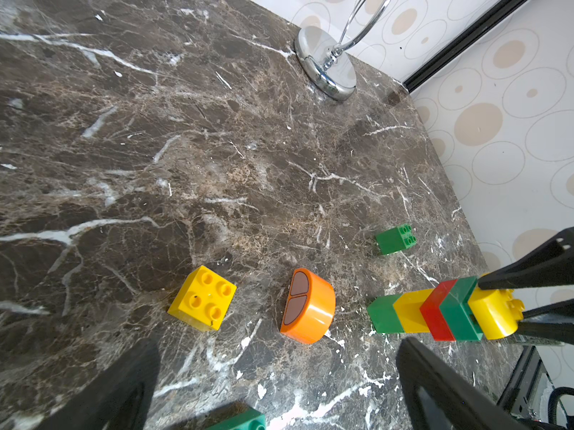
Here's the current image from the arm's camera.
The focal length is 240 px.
| the spot at (10, 351) distance from lens | 5.1 inches |
| which farther the spot at (180, 248) or the spot at (92, 387) | The spot at (180, 248) |
| the spot at (382, 375) depth value | 11.5 inches |
| depth of the spot at (537, 278) | 7.5 inches |
| the spot at (382, 375) → the spot at (45, 61) length | 17.5 inches |
| depth at the spot at (45, 61) | 7.5 inches |
